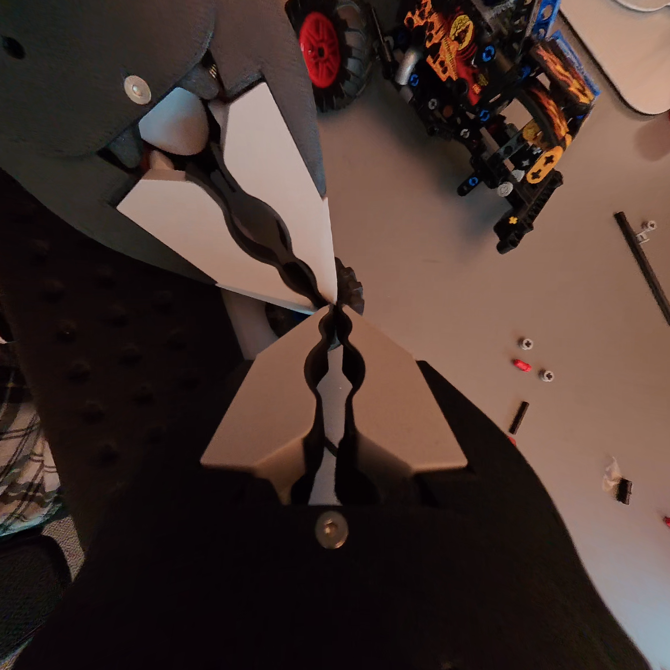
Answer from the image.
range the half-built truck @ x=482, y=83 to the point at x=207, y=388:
0.20 metres
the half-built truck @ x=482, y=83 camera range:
0.14 metres
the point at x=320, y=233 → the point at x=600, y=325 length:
0.22 metres
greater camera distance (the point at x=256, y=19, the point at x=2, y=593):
The point at x=2, y=593
